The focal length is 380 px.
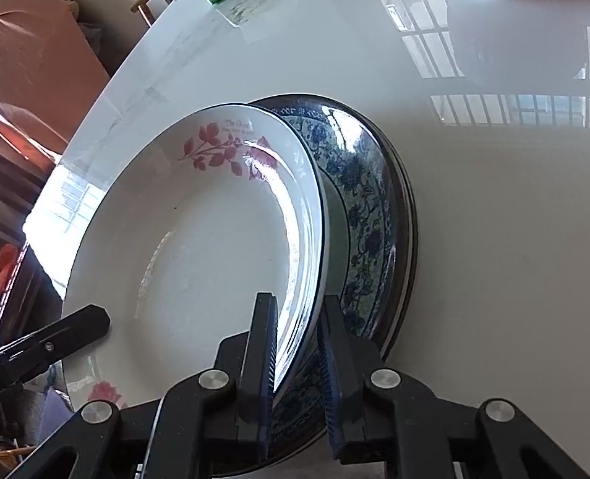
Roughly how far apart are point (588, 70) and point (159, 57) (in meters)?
0.518

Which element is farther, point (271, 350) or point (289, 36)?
point (289, 36)

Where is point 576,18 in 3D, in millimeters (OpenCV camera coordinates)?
(159, -118, 142)

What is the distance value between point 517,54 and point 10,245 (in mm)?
2927

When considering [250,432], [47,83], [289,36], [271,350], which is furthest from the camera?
[47,83]

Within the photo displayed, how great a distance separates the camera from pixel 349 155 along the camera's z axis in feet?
0.527

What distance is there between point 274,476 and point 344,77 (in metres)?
0.226

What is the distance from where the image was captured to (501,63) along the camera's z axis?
162 millimetres

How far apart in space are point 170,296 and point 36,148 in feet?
7.909

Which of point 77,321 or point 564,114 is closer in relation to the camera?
point 564,114

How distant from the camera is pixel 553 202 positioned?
125 mm

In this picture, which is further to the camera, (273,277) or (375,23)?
(375,23)

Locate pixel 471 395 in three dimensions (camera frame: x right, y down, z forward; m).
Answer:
(0.062, 0.057, 0.117)

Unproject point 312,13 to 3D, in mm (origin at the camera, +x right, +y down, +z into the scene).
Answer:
(15, -196, 290)

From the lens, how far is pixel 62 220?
16.68 inches

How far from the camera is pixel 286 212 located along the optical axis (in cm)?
16.1

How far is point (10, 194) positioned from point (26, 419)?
153.8 centimetres

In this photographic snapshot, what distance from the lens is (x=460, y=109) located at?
16.8 centimetres

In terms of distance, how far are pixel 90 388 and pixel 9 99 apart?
2.258m

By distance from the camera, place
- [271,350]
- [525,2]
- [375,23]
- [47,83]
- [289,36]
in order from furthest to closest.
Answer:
[47,83] > [289,36] > [375,23] > [525,2] > [271,350]

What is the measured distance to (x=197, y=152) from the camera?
0.656 ft

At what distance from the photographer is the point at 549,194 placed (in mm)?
128

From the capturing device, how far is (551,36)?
149 millimetres
